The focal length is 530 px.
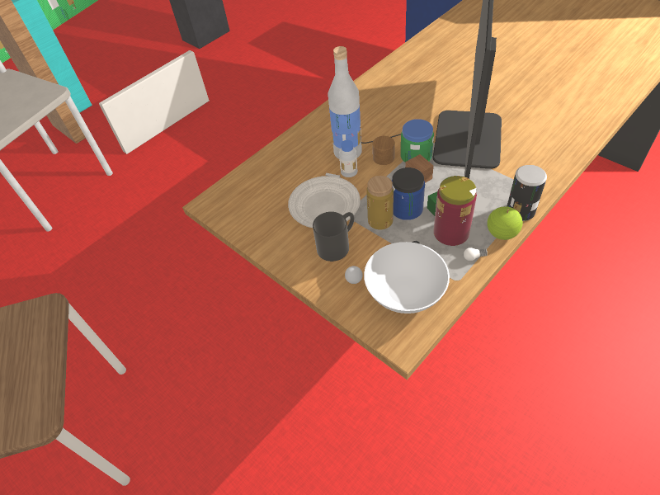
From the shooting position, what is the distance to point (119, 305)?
2013 millimetres

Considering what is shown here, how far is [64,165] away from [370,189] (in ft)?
6.54

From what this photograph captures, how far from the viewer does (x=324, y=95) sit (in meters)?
2.74

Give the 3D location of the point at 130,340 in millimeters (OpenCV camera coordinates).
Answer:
(-724, 337, 1912)

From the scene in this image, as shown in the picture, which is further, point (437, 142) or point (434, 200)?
point (437, 142)

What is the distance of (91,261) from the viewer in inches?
85.12

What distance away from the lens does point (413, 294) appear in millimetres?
1121

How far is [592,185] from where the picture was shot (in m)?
2.19

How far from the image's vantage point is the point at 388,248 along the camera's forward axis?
1.14 metres

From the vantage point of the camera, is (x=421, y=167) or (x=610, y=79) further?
(x=610, y=79)

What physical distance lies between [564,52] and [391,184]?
88.9cm

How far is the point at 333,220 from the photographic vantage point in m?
1.20

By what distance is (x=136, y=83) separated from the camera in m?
2.43

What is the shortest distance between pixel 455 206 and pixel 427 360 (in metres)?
0.82

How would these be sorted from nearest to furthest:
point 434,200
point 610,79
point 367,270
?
point 367,270
point 434,200
point 610,79

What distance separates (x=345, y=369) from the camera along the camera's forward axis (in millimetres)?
1769

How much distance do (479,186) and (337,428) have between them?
2.849 feet

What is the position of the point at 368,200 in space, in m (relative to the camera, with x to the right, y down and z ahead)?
(0.086, -0.105, 1.186)

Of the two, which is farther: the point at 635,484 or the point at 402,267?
the point at 635,484

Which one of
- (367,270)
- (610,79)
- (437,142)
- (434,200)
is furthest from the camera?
(610,79)

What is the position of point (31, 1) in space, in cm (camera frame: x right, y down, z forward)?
(-135.8, -112.1, 239.4)

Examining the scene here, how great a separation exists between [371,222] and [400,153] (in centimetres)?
26.0

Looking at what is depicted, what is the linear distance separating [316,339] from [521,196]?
93.9cm
